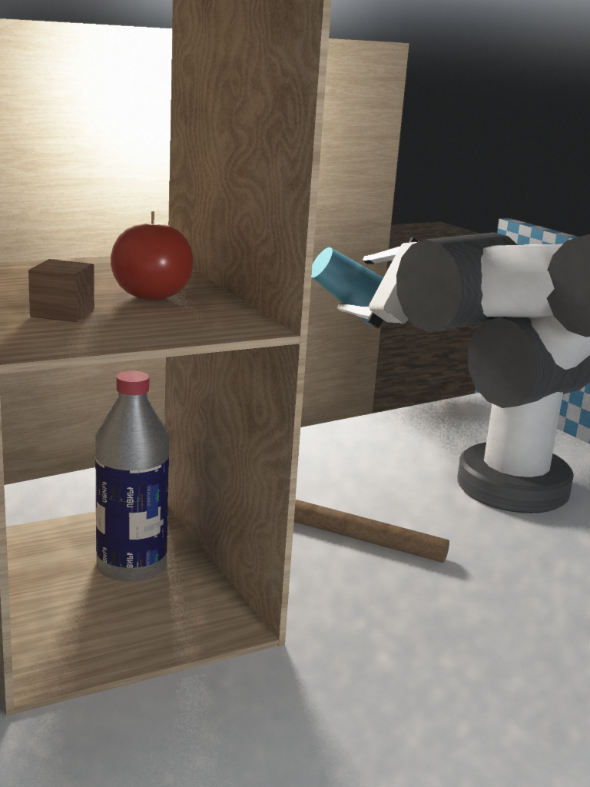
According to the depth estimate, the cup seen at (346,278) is 135.0 centimetres from the camera.
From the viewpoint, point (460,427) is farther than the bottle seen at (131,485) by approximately 47.5 centimetres.
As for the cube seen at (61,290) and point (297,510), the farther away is point (297,510).
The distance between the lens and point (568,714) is 80.7 centimetres.
